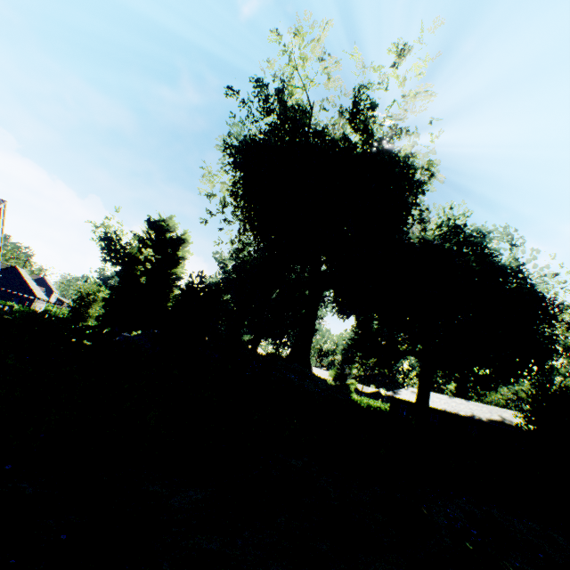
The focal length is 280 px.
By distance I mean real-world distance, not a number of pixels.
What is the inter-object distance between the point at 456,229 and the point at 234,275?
4172 cm

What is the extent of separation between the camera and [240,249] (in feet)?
129

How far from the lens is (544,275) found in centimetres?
3191

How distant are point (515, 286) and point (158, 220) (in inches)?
2070

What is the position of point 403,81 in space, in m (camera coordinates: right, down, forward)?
(7.07, -12.19, 17.08)

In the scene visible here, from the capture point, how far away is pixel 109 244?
43.7 meters

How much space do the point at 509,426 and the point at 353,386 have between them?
48577 mm

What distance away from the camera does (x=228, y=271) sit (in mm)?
61031

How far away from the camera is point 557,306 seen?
1115 inches

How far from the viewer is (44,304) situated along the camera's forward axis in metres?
62.0

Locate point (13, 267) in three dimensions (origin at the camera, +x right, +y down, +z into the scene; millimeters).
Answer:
(-51176, -3277, 53781)

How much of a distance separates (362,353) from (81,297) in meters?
35.3

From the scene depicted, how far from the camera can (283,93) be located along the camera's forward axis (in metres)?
16.5

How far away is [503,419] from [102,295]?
4509 centimetres

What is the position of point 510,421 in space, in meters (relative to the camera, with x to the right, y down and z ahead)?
(26.29, 15.92, 33.19)

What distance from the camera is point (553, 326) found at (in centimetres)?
2745

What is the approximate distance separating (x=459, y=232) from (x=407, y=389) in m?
30.2

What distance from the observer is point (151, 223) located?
5091 cm
